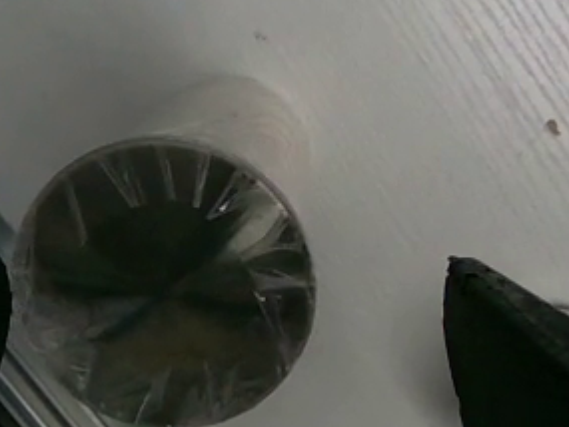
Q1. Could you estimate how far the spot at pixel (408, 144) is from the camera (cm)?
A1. Approximately 31.5 cm.

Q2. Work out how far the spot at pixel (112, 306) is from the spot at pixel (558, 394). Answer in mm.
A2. Approximately 104 mm.

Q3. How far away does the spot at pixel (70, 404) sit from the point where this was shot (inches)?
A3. Approximately 14.3 in.

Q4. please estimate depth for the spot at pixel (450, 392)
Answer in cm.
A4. Approximately 34.3 cm.

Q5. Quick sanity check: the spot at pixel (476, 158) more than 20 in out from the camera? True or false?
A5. False.

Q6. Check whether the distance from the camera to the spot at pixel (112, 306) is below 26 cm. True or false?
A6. True.

